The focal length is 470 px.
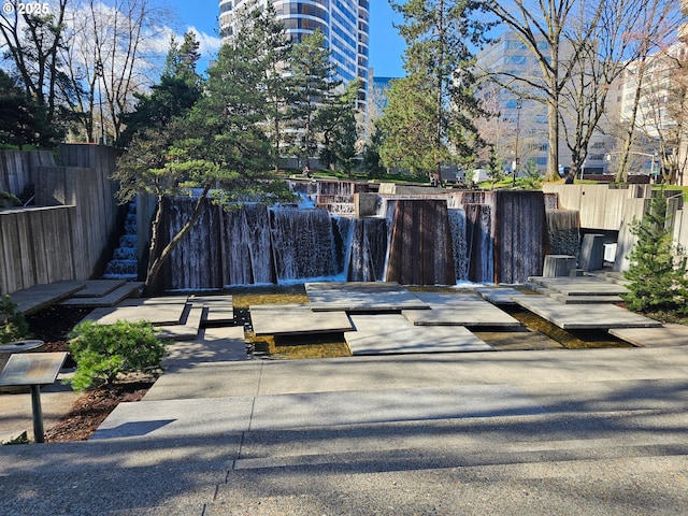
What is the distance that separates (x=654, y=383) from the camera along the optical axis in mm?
5469

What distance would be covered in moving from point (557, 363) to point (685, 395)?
1.89 m

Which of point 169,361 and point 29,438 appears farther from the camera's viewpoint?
point 169,361

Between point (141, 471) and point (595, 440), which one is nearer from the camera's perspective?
point (141, 471)

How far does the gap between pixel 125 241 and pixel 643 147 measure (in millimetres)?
49335

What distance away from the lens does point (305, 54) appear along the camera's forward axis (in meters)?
34.6

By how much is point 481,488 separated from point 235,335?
22.0 feet

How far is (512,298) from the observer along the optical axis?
1204 centimetres

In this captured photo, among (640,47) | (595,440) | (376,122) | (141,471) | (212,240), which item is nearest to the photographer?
(141,471)

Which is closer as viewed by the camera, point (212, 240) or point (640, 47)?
point (212, 240)

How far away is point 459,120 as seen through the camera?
27906mm

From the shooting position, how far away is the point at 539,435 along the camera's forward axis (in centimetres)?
347

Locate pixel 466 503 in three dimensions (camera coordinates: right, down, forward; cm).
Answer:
(57, 115, 222)

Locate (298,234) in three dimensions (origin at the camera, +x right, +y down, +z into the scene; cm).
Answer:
(-152, -77, 1579)

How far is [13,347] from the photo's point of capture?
544 cm

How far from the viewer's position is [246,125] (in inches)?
421

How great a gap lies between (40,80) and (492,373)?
20938 mm

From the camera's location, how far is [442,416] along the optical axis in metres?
4.42

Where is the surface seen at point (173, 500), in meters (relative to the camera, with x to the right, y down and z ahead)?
(-0.82, 1.17, 2.29)

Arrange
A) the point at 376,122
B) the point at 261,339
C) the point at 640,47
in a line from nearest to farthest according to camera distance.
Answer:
the point at 261,339
the point at 640,47
the point at 376,122

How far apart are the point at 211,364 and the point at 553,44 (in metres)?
23.6

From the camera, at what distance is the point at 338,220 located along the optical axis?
16625 millimetres

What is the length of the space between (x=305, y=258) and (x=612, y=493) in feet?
45.4
